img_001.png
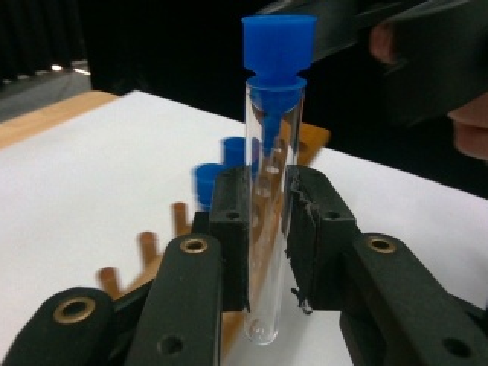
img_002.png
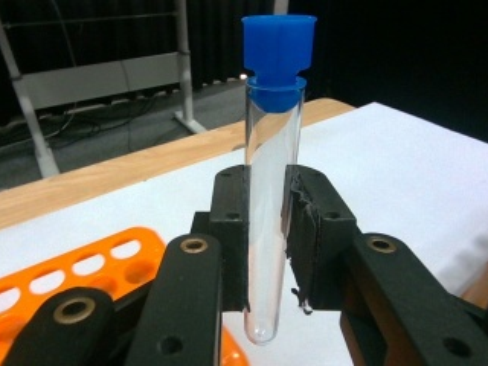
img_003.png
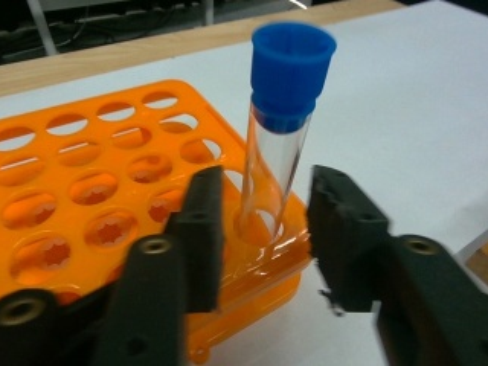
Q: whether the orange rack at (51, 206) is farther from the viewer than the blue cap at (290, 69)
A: Yes
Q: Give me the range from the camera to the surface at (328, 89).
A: 280 mm
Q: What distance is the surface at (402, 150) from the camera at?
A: 229 mm
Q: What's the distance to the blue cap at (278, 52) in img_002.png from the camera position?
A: 60 mm
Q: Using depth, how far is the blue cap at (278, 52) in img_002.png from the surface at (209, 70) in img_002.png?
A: 2393 mm
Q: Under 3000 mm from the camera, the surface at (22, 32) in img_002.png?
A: Yes
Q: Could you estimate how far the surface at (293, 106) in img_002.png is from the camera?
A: 67 mm
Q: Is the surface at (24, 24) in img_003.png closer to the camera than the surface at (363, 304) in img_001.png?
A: No
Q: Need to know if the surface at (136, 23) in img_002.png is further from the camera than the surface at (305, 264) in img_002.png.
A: Yes
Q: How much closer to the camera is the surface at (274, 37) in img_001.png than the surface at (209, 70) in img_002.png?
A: 2256 mm
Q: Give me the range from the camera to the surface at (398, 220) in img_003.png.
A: 186 mm
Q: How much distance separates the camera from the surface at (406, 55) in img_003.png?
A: 336 mm
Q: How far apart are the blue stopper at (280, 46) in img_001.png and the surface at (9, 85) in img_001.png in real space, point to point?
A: 2438 mm
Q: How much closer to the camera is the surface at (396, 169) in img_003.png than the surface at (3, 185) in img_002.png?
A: 1161 mm
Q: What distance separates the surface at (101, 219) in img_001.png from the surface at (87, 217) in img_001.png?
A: 12 mm
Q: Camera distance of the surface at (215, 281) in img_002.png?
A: 62 mm
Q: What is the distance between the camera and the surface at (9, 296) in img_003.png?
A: 59 mm
